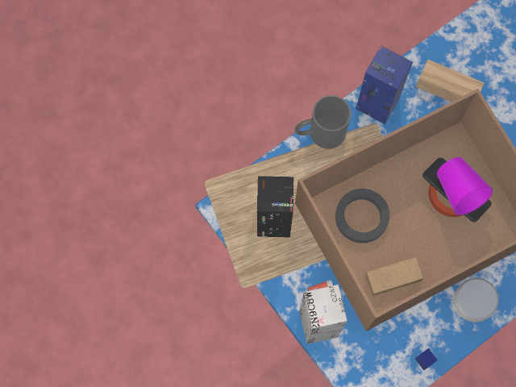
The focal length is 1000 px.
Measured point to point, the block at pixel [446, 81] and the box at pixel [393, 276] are 43 cm apart.
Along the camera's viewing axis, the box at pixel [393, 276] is 200 cm out.
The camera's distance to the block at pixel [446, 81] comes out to 210 cm.
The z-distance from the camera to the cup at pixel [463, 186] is 195 cm.
